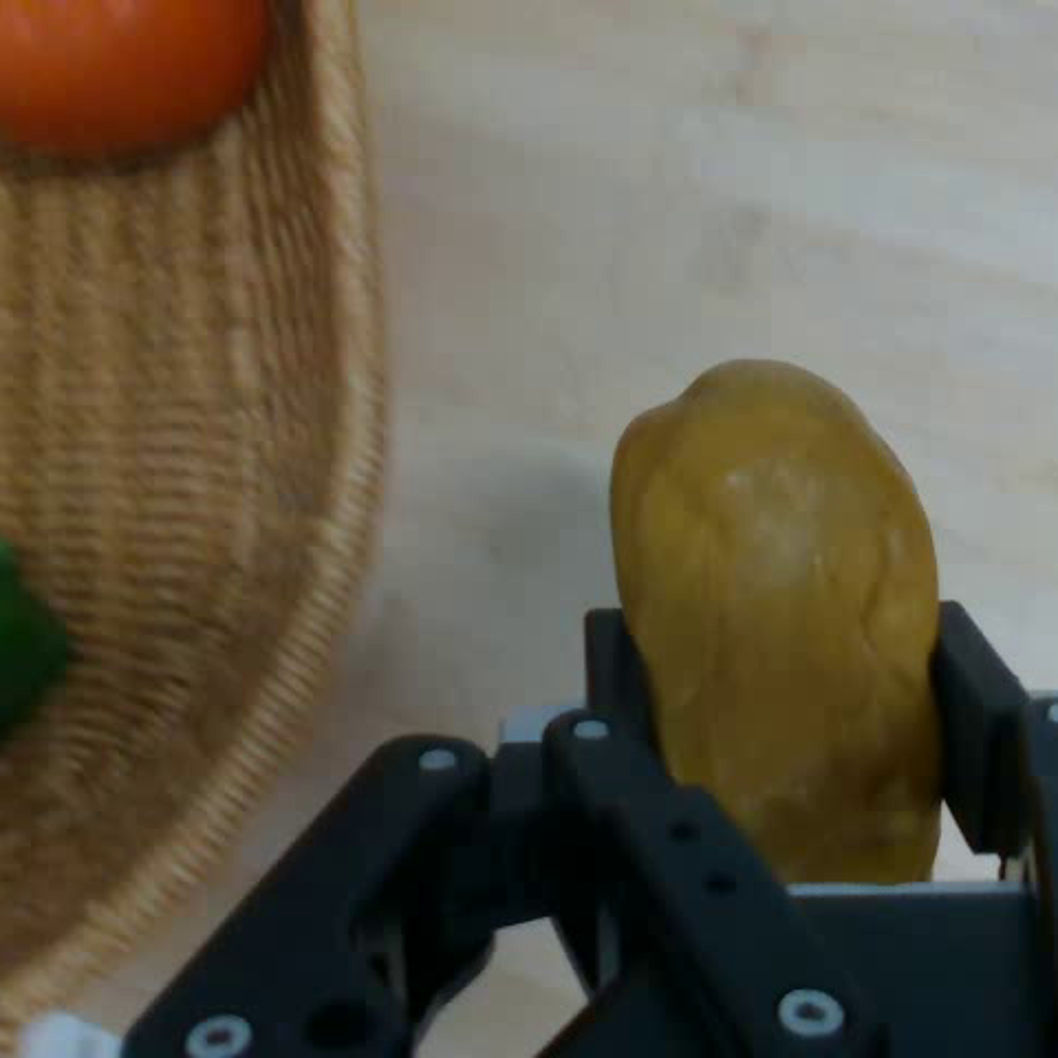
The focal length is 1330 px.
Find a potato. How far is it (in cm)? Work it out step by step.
Position in the image: (781, 620)
Opposite edges: (627, 621), (937, 621)
Apparent span = 937 - 627 = 310 px
Actual span ≈ 4.1 cm
Distance = focal length * actual span / apparent span = 1330 * 4.1 / 310 = 17.6 cm
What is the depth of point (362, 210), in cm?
25.9
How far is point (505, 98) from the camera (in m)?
0.346
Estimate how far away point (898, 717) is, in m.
0.173
